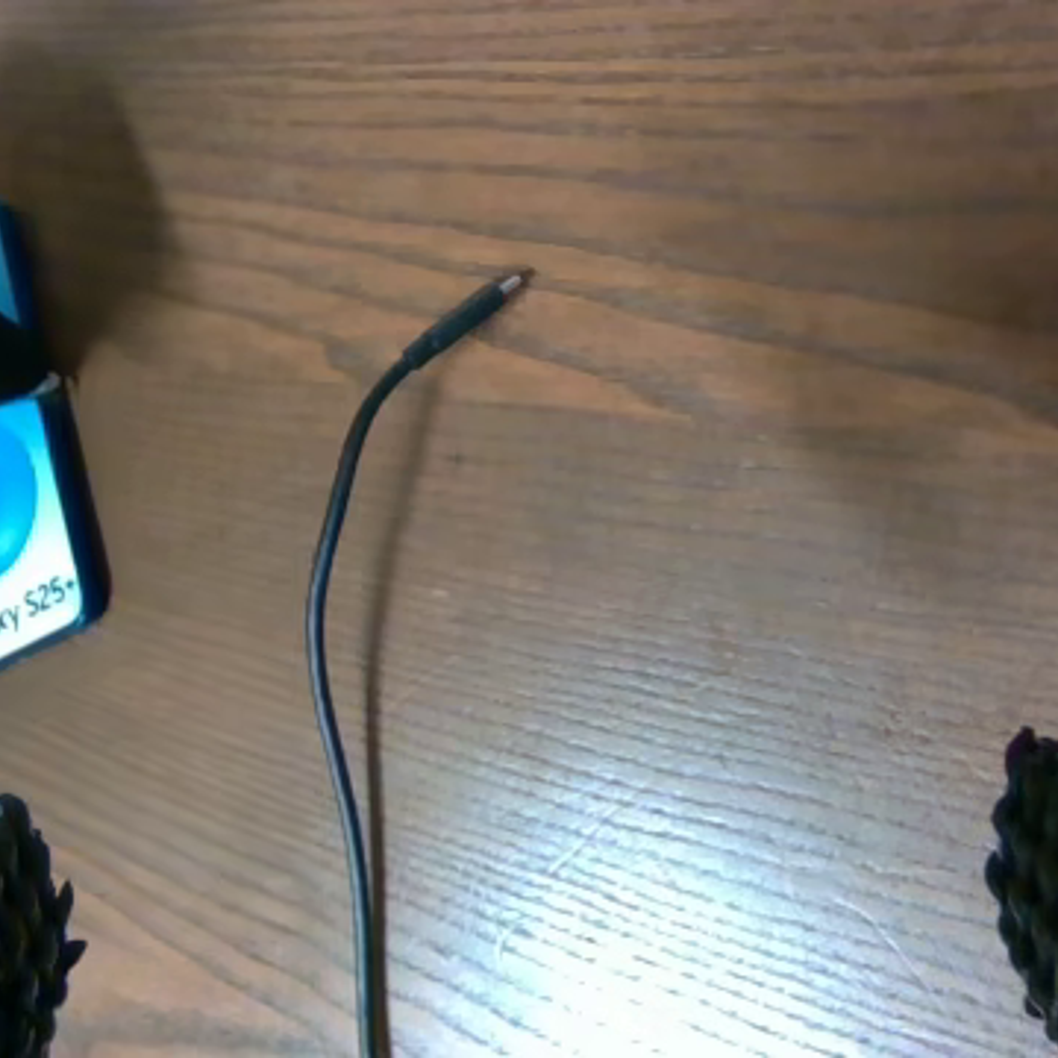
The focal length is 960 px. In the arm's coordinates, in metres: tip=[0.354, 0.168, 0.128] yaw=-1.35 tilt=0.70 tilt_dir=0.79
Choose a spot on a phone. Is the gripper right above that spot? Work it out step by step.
Phone: at (10, 548)
Where the gripper would land: (741, 757)
Gap right in the picture: about -0.230 m
Gap up in the picture: about 0.057 m
Picture right, in the arm's axes = (cos(yaw), sin(yaw)) = (cos(-1.35), sin(-1.35)) = (0.219, -0.976)
Picture up, in the arm's axes = (-sin(yaw), cos(yaw)) = (0.976, 0.219)
Move = gap right * picture right + gap up * picture up = -0.230 * (0.219, -0.976) + 0.057 * (0.976, 0.219) = (0.005, 0.237) m
Goal = tip + move = (0.354, 0.168) + (0.005, 0.237) = (0.359, 0.405) m
Length of the move = sqrt(0.005^2 + 0.237^2) = 0.237 m
Lined up (within 0.02 m)? 0.237 >= 0.02, so no
